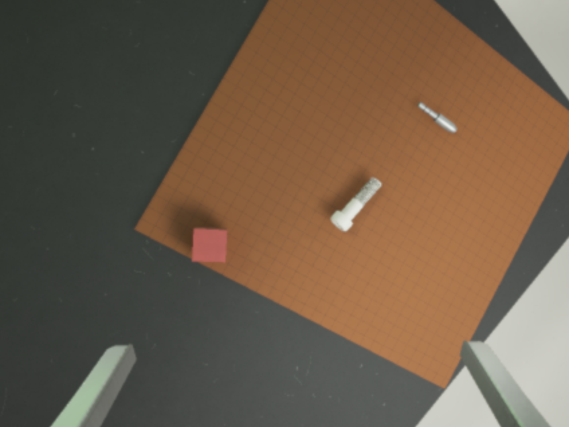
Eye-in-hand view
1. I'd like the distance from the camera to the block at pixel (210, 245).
36.3 cm
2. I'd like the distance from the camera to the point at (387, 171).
43.3 cm
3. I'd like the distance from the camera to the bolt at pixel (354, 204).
40.6 cm
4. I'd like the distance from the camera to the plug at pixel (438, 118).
43.2 cm
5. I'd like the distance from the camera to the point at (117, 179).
38.2 cm
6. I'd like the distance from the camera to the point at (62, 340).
37.5 cm
